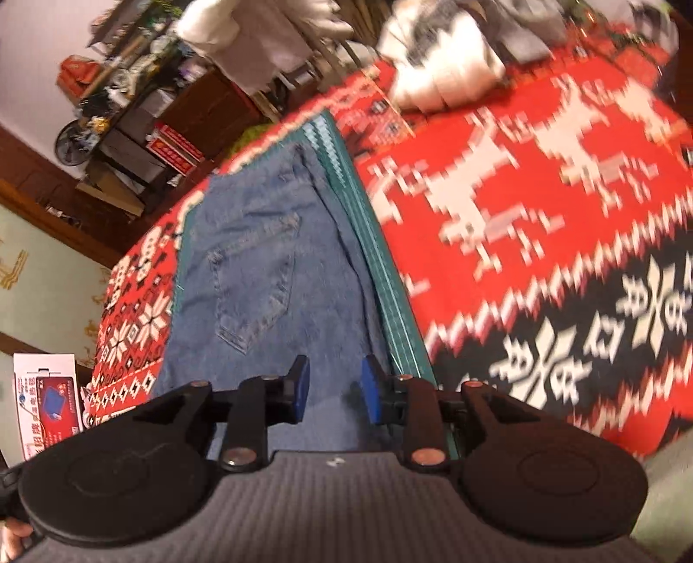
Along the camera's viewing axis, pixel 212,484 is 2 in out.
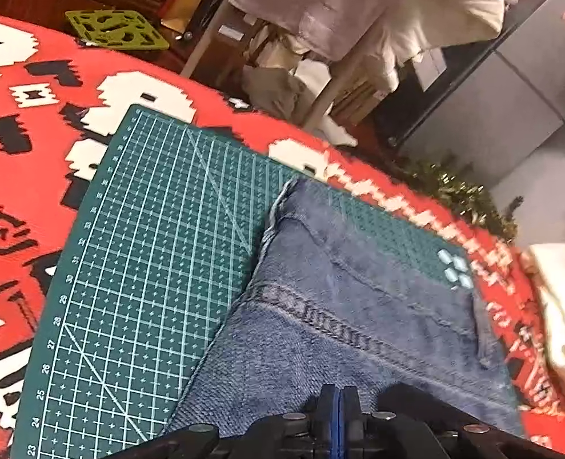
Along the camera's viewing axis, pixel 460,273 is 13 in out.
